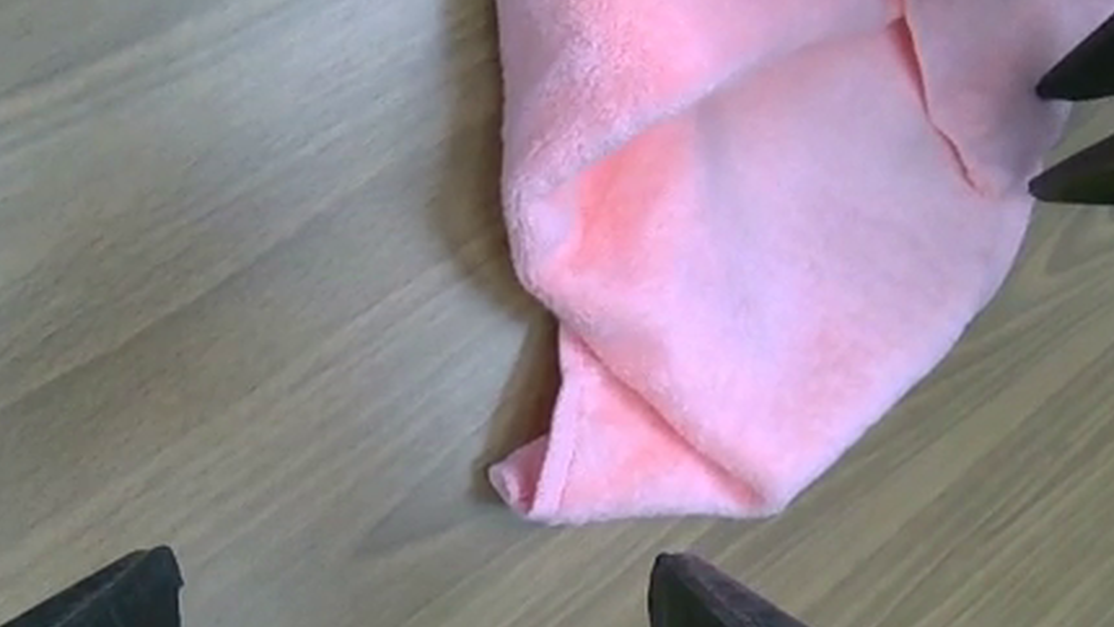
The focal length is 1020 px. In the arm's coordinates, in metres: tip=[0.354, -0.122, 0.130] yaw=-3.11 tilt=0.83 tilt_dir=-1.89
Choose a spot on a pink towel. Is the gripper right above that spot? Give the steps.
Pink towel: at (783, 32)
Where the gripper would land: (265, 471)
Offset right in the picture ≈ 0.145 m
Offset up in the picture ≈ 0.117 m
Picture right, in the arm's axes = (cos(yaw), sin(yaw)) = (cos(-3.11), sin(-3.11)) = (-1.000, -0.032)
Picture up, in the arm's axes = (-sin(yaw), cos(yaw)) = (0.032, -1.000)
Move = offset right * picture right + offset up * picture up = 0.145 * (-1.000, -0.032) + 0.117 * (0.032, -1.000) = (-0.141, -0.122) m
Goal = tip + move = (0.354, -0.122) + (-0.141, -0.122) = (0.213, -0.244) m
Distance to move = sqrt((-0.141)^2 + (-0.122)^2) = 0.186 m
Lined up (within 0.02 m)? 0.186 >= 0.02, so no
